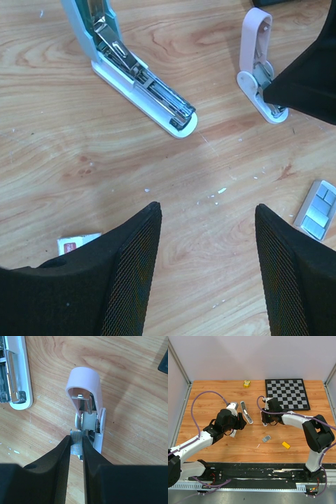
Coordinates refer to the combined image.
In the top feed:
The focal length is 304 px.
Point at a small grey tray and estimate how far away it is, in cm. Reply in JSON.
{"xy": [319, 210], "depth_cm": 30.8}
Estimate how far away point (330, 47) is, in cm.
20.8
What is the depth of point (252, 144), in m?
0.304
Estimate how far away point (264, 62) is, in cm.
29.0
